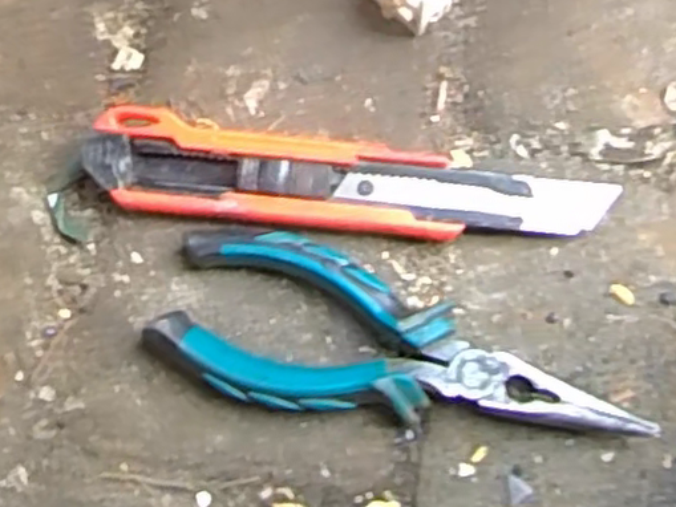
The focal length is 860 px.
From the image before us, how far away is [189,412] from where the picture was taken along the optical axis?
292 millimetres

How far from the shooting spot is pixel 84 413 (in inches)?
11.53

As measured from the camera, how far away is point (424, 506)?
0.924 feet

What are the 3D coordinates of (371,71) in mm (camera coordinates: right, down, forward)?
(13, -69, 324)

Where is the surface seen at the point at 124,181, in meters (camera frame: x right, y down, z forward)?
(-0.075, -0.025, 0.300)

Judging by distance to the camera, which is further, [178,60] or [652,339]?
[178,60]

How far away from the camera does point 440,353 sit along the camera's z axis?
0.279 m

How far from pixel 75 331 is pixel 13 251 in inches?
1.48

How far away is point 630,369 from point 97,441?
0.181 meters

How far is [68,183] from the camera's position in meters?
0.316

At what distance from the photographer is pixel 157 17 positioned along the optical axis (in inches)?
13.16

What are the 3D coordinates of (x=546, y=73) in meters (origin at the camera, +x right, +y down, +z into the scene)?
(0.078, -0.067, 0.321)

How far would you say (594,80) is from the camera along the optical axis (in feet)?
1.049

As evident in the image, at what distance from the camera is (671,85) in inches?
12.49

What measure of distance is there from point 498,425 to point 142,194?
14.5cm

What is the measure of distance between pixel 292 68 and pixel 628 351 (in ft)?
0.521

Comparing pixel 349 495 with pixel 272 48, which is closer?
pixel 349 495

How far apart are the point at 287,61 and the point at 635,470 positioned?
19.0cm

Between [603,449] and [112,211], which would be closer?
[603,449]

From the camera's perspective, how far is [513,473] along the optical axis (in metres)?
0.282

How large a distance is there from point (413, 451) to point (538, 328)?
0.196ft
